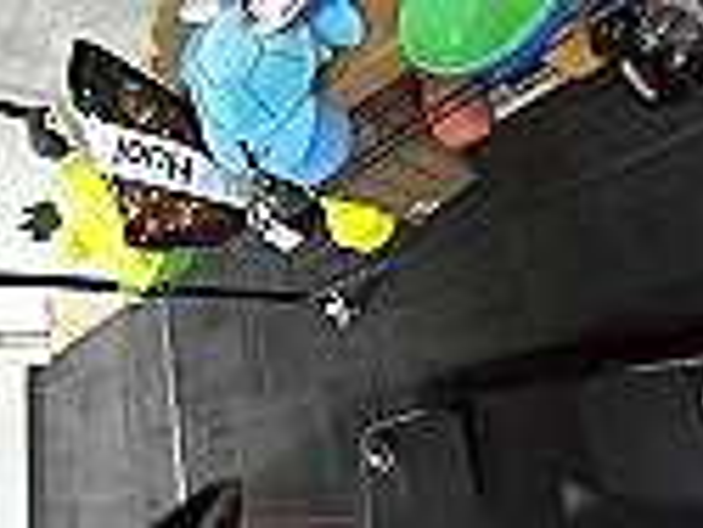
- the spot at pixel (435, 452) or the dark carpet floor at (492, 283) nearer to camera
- the spot at pixel (435, 452)
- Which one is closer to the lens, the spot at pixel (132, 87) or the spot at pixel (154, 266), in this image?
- the spot at pixel (132, 87)
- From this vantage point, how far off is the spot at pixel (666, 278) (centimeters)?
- 90.5cm
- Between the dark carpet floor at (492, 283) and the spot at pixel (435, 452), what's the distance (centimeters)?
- 41.9cm
